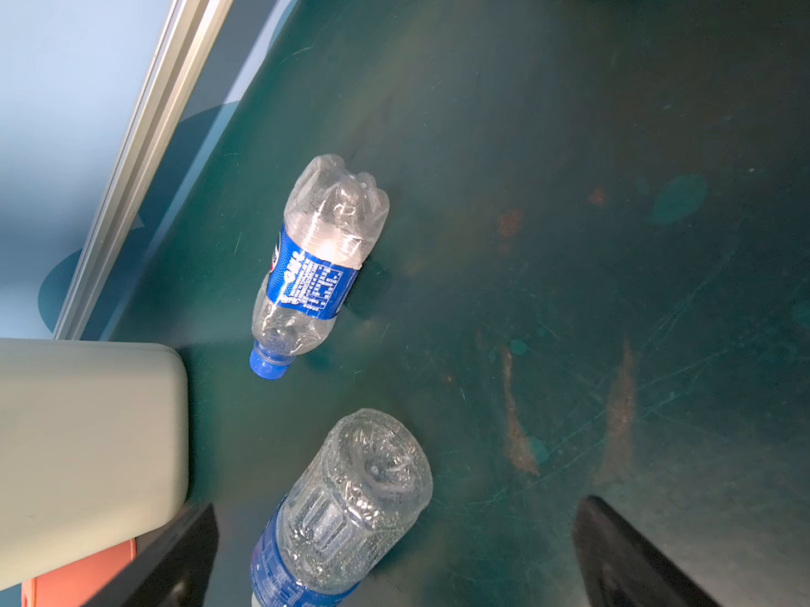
(1) Find the gripper displacement, left-right and up-down in the camera view, that aligns it with the blue-labelled bottle at (335, 207). (in cm) A rough figure will do.
Solution: 3 left; 4 up
